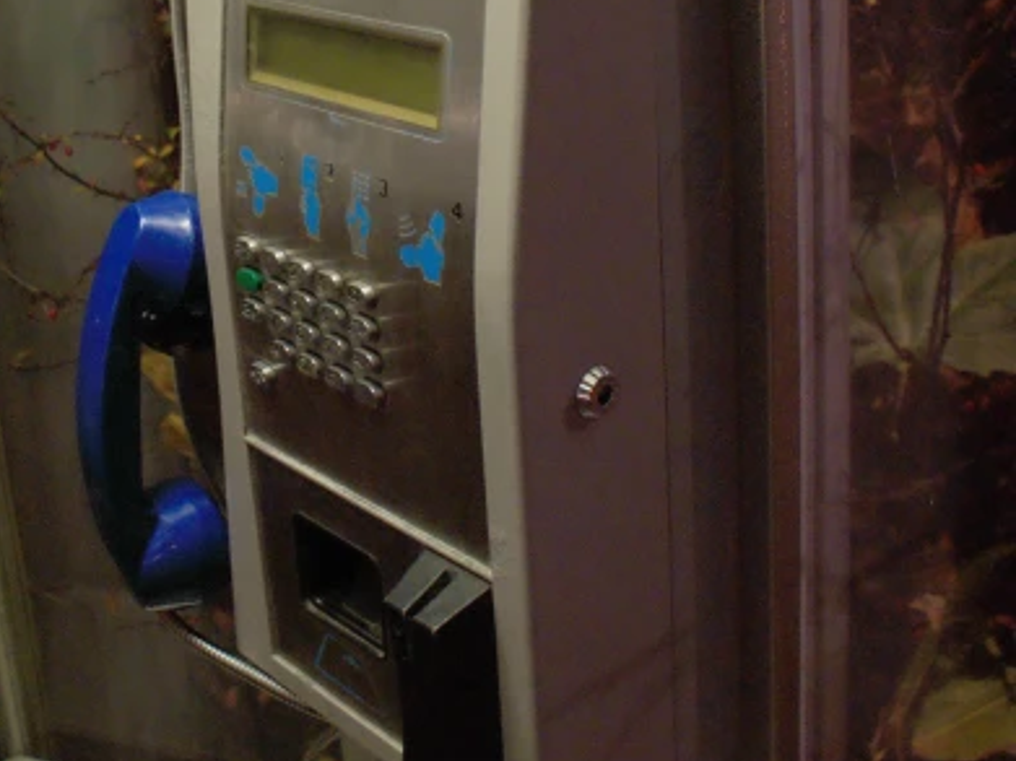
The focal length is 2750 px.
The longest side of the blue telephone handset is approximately 0.2 meters.
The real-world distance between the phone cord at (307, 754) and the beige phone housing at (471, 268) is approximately 0.5 meters.
